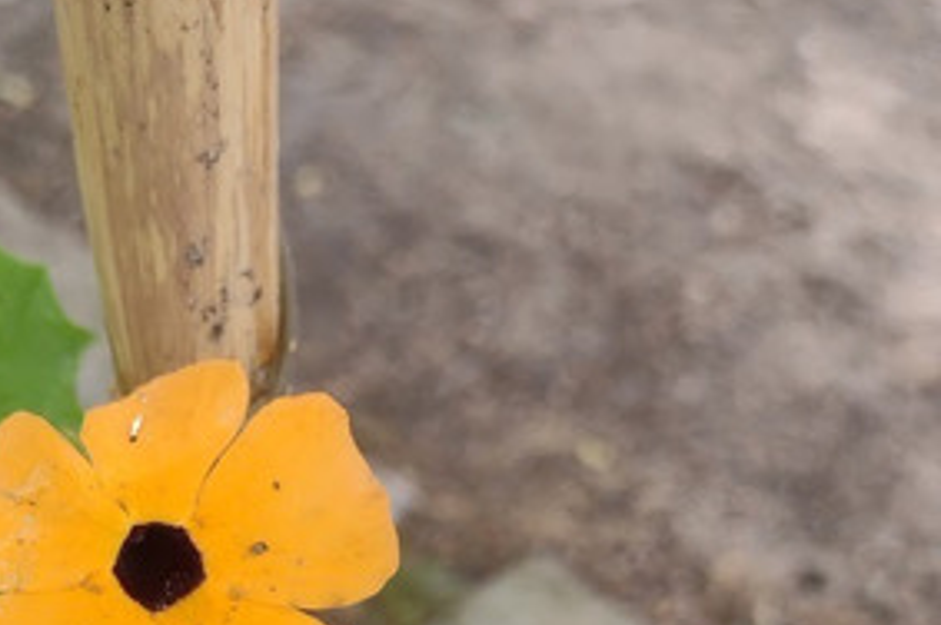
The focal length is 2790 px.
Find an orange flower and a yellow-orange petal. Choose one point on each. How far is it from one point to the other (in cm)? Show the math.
Orange flower: at (167, 573), depth ≈ 24.2 cm
Yellow-orange petal: at (297, 510), depth ≈ 23.8 cm
Offset across the image ≈ 1.2 cm
Depth offset = 24.2 - 23.8 = 0.4 cm
Straight-line distance = √(offset across the image² + depth offset²) = √(1.2² + 0.4²) = 1.3 cm
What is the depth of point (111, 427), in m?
0.239
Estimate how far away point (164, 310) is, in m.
0.282
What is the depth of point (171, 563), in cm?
24.2
